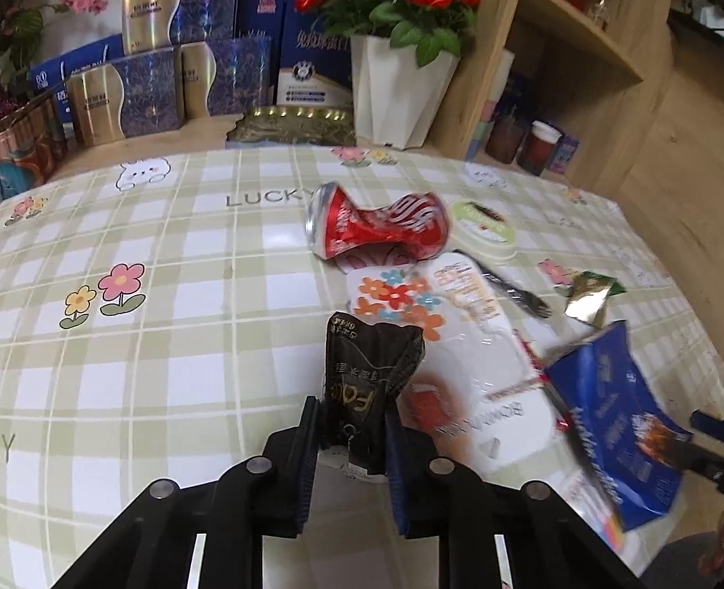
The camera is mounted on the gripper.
What is the depth value of point column 373, row 444?
The camera is 0.113 m from point column 373, row 444.
So how far away from us is point column 505, row 146 in this picture?
That's 0.585 m.
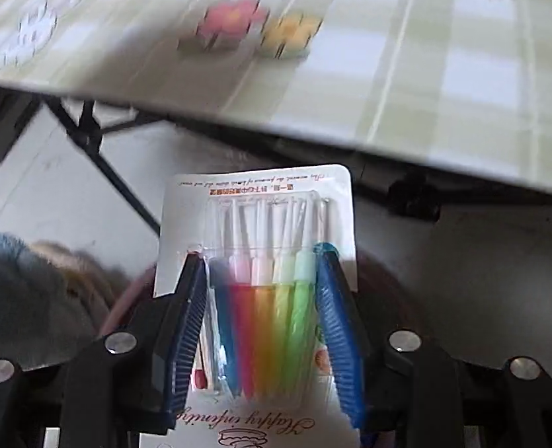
What is the depth value of point column 292, row 332?
The camera is 0.126 m from point column 292, row 332.
So how far away from us is point column 88, row 184 in this picture?
That's 0.842 m.
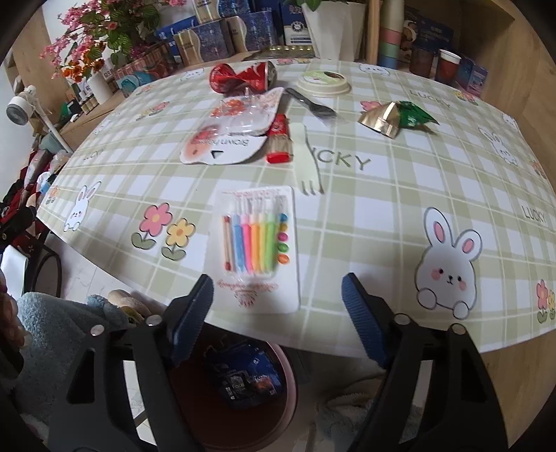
What is the depth value of point column 209, row 165?
The camera is 0.223 m from point column 209, row 165.
So how far away from us is point column 379, row 79 in this picture?
That's 0.320 m.
